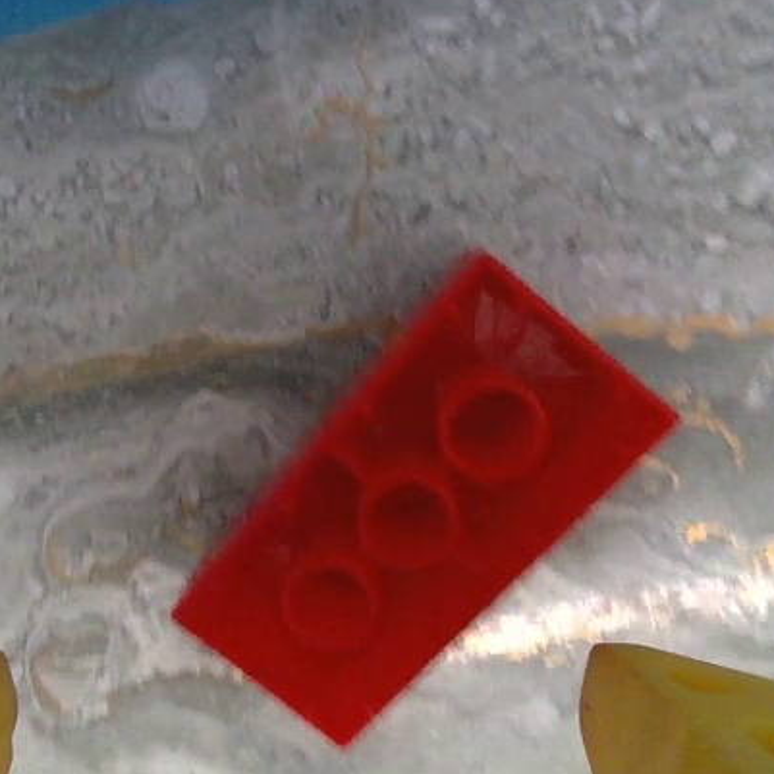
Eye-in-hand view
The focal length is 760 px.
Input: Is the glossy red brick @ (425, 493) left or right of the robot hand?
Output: right
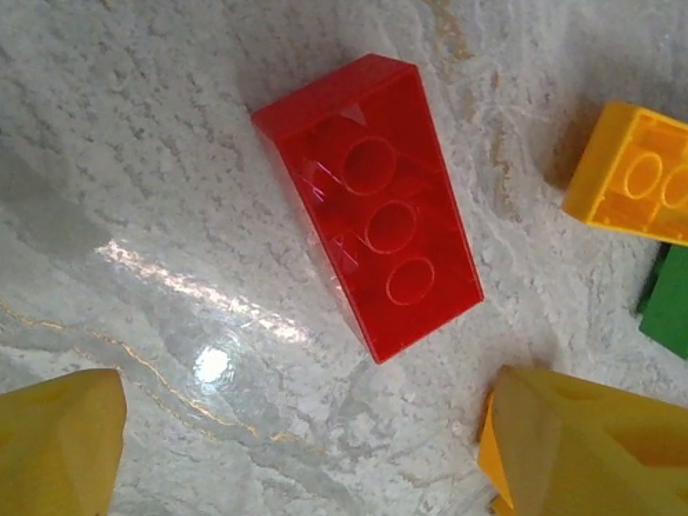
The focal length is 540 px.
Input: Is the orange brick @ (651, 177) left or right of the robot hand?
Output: right
